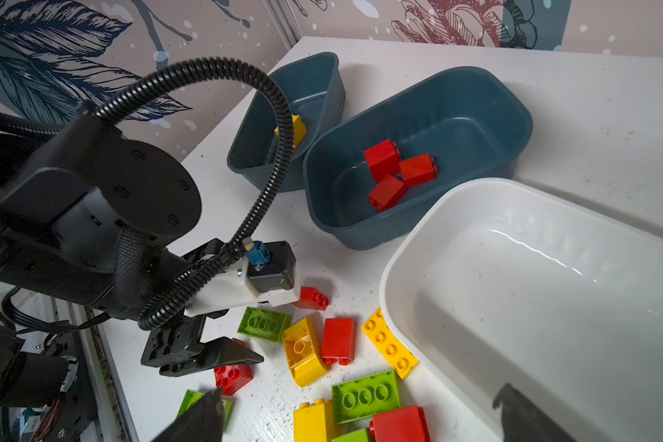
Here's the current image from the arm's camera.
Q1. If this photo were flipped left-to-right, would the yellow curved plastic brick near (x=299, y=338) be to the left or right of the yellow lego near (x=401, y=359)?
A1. right

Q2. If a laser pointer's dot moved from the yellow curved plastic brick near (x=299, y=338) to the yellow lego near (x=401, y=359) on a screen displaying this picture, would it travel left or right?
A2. right

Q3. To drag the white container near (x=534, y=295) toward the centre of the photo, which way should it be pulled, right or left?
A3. left

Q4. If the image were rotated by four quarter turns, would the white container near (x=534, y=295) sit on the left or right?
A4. right

